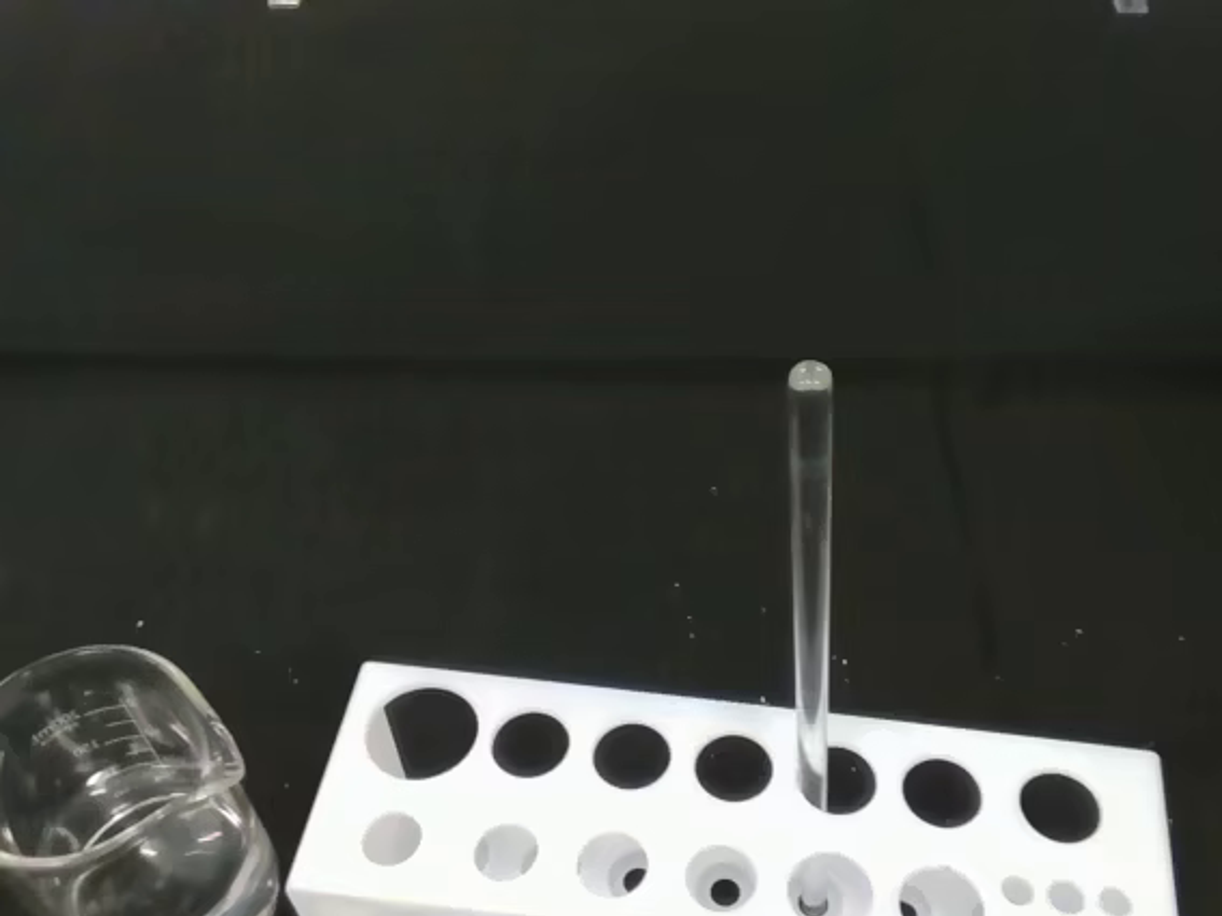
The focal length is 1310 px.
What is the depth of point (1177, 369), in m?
0.589
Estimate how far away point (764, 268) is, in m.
0.628
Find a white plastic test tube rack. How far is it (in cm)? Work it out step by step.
Position in the image: (572, 882)
Opposite edges: (300, 849), (1169, 849)
Apparent size = 1169 - 300 = 869 px
Actual size ≈ 22.6 cm
Depth = focal length × actual size / apparent size = 1310 × 22.6 / 869 = 34.1 cm
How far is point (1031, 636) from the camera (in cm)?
49.7
